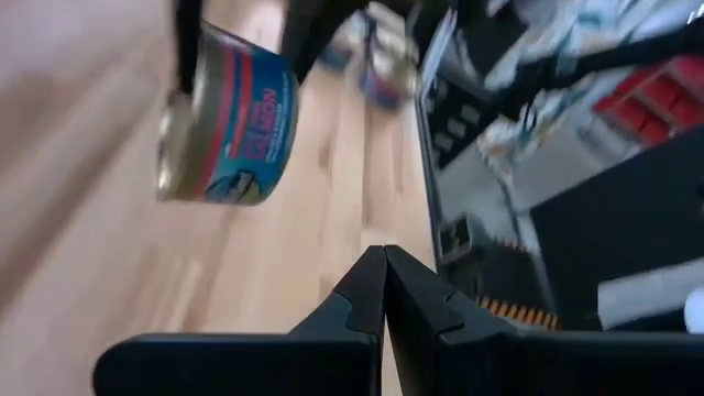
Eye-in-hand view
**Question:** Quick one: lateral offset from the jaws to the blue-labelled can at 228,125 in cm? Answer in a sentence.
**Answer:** I need to move sideways to line up with the blue-labelled can at 228,125, and the move is 5.9 centimetres left.

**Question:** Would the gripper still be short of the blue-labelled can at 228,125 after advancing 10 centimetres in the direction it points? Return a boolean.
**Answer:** False

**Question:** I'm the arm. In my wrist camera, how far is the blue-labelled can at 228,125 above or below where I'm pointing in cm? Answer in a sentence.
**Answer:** The TCP, moving up or down in the tool frame to center on the blue-labelled can at 228,125, needs to go 3.6 centimetres up.

